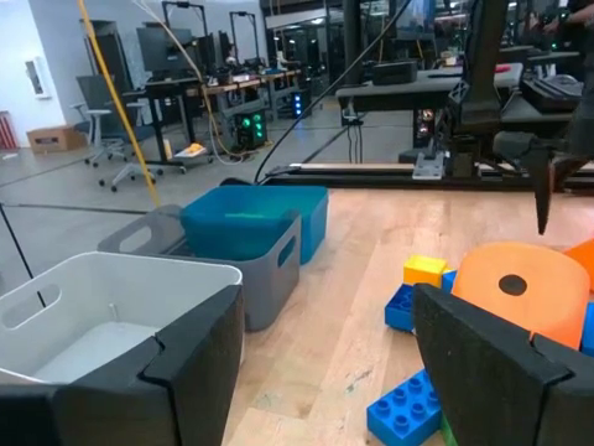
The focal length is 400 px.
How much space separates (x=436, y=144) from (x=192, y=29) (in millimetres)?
4691

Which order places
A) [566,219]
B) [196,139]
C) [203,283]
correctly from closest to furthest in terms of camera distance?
1. [203,283]
2. [566,219]
3. [196,139]

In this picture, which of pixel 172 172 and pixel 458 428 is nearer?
pixel 458 428

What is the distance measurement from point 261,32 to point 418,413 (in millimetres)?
5354

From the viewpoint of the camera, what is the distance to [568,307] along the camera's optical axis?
25.4 cm

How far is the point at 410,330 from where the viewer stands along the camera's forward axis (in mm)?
362

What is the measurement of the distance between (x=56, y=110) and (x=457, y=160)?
251.23 inches

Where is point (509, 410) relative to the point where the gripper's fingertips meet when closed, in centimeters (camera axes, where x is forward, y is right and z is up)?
(-4.3, 2.8, -1.1)

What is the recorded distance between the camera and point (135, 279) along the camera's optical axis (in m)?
0.388

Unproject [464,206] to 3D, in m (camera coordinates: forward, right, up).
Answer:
(0.639, 0.265, 0.026)

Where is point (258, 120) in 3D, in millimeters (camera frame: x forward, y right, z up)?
(4932, -484, 1255)

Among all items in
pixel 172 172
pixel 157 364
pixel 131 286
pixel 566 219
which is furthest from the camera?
pixel 172 172

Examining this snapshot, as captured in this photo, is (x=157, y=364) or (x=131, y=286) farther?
(x=131, y=286)

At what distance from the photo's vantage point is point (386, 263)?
49.2 centimetres

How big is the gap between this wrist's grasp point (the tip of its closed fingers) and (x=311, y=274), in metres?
0.379

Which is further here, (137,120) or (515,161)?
(137,120)

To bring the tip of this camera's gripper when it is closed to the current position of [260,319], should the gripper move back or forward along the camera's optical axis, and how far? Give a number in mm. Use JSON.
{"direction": "forward", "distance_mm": 273}

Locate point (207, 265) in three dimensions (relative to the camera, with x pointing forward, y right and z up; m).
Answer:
(0.349, -0.079, -0.037)

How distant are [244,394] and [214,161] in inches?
176.15

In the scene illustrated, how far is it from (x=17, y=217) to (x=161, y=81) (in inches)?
69.27

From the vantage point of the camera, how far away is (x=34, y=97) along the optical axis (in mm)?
5629

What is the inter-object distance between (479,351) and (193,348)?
5.2 cm

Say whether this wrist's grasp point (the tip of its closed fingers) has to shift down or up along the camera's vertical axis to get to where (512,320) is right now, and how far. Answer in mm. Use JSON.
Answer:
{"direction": "down", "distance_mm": 42}

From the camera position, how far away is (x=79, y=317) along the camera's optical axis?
1.285 ft

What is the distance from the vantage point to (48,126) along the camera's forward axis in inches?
227.51

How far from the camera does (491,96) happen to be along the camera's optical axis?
64.3 centimetres

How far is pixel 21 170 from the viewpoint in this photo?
5071 mm
